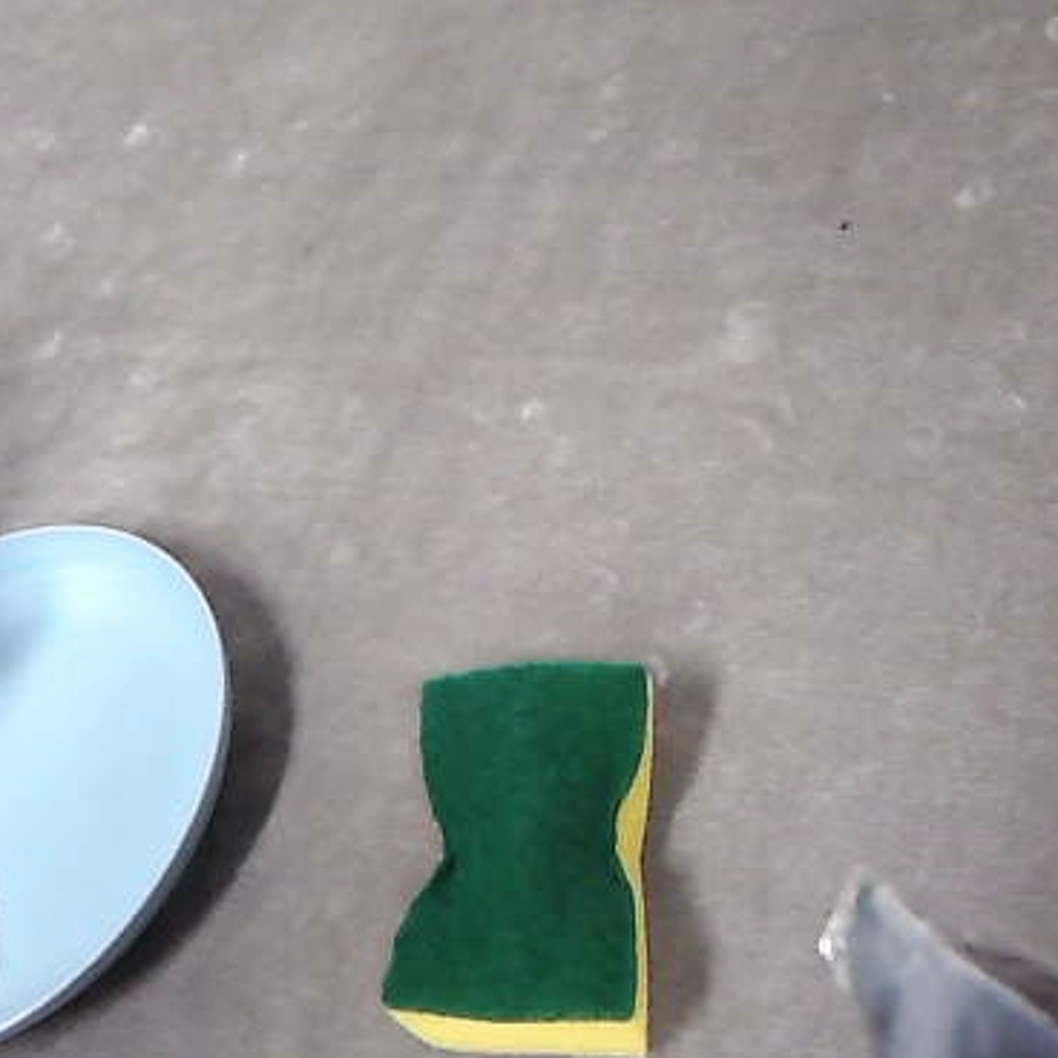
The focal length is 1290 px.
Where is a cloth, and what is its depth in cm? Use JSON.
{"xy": [536, 849], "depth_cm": 33.8}
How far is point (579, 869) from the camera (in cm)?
33.7
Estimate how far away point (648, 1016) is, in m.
0.34
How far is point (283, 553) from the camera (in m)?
0.47
